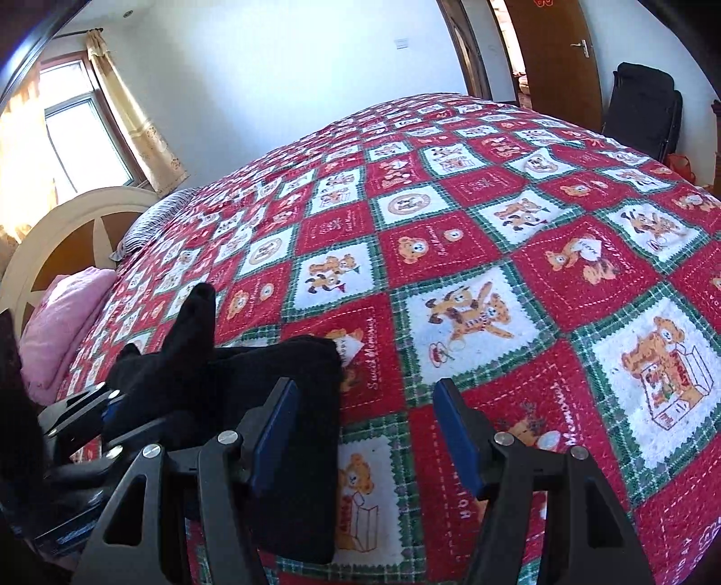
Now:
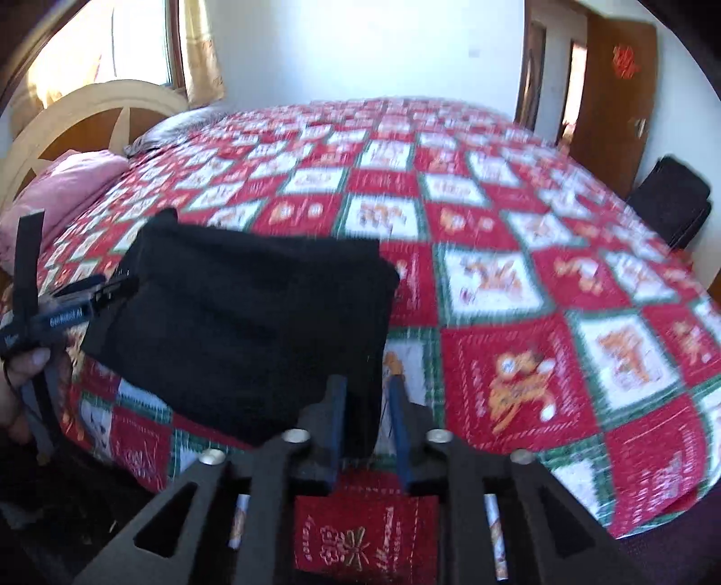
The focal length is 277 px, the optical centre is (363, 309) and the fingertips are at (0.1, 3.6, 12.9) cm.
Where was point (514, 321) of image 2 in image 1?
[502, 374]
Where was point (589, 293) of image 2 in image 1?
[600, 285]
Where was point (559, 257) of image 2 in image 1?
[549, 247]
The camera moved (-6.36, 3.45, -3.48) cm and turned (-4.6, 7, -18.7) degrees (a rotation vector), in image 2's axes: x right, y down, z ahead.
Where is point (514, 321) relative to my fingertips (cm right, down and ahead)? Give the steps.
In image 1: (502, 374)
Lens distortion: too large to triangulate
Depth by eye ≈ 17.8 cm
Right of the camera ≈ 10.8 cm
Down from the camera ≈ 0.9 cm
Offset = (right, down, depth) - fingertips = (10.8, 0.9, 17.8) - (0.1, 3.6, 12.9) = (10.7, -2.7, 4.9) cm
Between the fingers? no
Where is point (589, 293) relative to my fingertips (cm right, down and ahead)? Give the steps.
In image 1: (600, 285)
Lens distortion: too large to triangulate
Depth by eye ≈ 17.8 cm
Right of the camera ≈ 19.3 cm
Down from the camera ≈ -1.4 cm
Offset = (right, down, depth) - fingertips = (19.3, -1.4, 17.8) - (0.1, 3.6, 12.9) = (19.2, -5.0, 4.9) cm
Between the fingers? no
